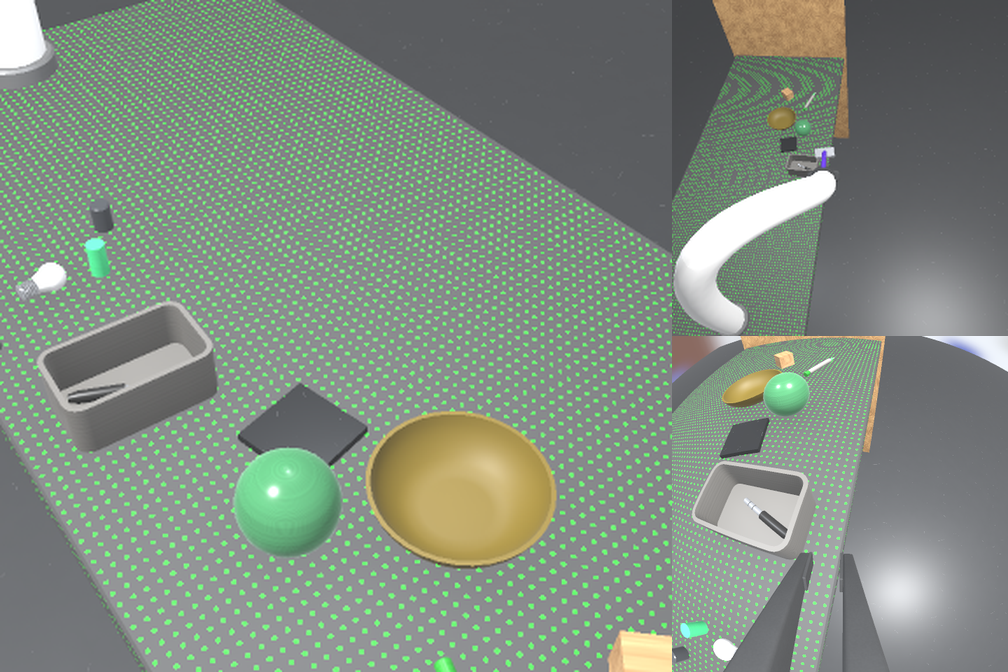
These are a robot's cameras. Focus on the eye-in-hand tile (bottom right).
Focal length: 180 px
Where along the depth axis is the plug at pixel 767,519, counting from the camera? Roughly is fine. Say it as you would aloud.
sixteen centimetres
Which is further off, the bulb at pixel 725,649 or the bowl at pixel 748,389?
the bowl
What's the range from the camera to the cap at pixel 694,628? Roughly is fine. Say it as you would aloud.
eleven centimetres
the depth at the tile at pixel 744,438? Roughly is fine. Say it as you would aloud.
twenty-two centimetres
